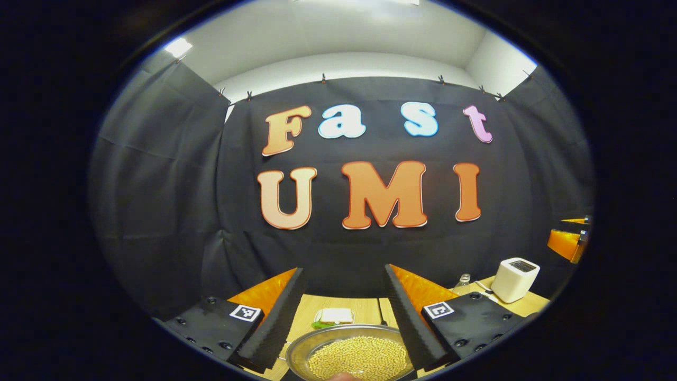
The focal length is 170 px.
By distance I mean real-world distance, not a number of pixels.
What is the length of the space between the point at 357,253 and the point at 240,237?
1.929 feet

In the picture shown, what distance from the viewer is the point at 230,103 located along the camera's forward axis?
919mm

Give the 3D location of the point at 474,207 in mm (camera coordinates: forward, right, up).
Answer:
(529, 573, -77)

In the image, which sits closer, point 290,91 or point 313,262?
point 313,262

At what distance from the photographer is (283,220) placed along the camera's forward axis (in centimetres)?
69.2

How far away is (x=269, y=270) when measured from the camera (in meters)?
0.754

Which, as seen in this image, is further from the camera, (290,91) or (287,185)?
(290,91)

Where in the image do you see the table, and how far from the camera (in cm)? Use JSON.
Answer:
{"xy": [309, 316], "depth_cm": 43.6}

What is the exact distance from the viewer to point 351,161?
0.664 m

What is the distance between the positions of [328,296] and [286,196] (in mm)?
596

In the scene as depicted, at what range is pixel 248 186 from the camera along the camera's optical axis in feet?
2.479

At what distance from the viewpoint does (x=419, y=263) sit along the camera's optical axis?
0.576 metres

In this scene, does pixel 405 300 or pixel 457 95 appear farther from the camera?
pixel 457 95

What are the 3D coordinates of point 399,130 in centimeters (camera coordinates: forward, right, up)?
(64.8, 26.2, 29.8)

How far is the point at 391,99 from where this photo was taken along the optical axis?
0.686 meters

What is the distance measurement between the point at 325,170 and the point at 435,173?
0.452 m

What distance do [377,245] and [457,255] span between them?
0.375 meters

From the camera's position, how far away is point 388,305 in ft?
1.672
